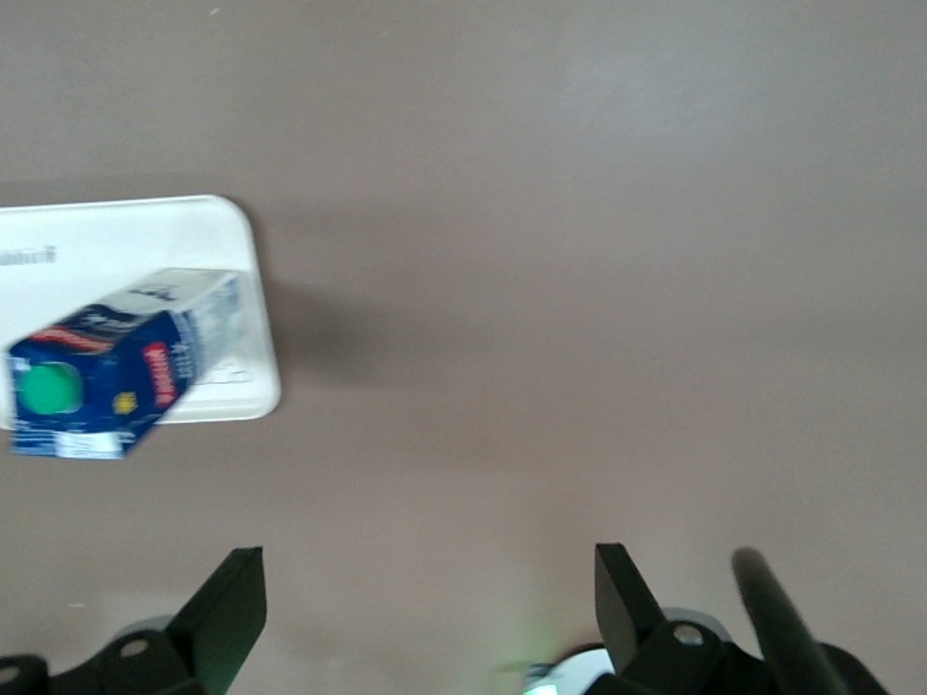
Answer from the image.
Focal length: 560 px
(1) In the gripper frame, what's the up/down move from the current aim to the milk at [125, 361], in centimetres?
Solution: up 3 centimetres
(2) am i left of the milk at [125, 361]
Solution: nope
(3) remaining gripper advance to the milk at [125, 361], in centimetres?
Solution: approx. 20 centimetres
